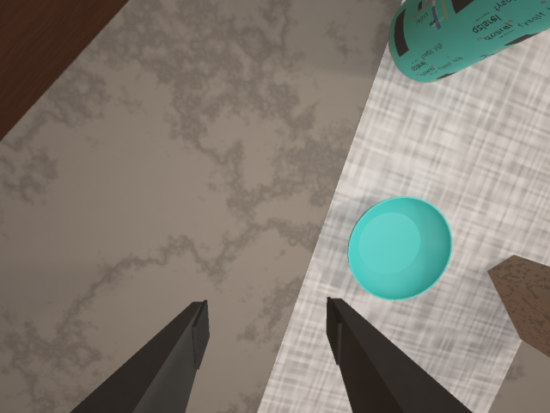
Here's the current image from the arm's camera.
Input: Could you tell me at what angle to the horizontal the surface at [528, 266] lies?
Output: about 90 degrees
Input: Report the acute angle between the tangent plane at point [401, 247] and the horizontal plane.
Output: about 0 degrees
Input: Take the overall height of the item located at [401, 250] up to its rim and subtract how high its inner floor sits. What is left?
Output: about 1.8 cm
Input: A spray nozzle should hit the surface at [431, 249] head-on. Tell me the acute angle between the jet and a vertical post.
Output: about 42 degrees
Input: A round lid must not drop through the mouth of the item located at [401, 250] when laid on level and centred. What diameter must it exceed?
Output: about 8.4 cm
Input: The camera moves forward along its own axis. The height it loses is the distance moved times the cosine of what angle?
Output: about 9 degrees
